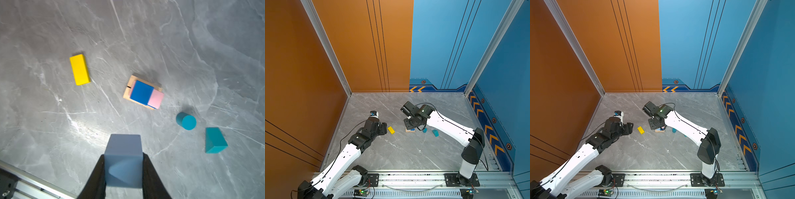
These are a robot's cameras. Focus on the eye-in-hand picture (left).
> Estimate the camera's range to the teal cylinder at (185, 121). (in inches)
9.6
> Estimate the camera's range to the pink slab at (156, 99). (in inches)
8.2
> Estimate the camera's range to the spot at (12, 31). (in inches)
9.5
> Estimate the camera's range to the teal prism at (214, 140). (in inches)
10.2
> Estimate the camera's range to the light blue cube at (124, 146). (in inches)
3.8
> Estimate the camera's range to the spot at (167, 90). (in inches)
10.6
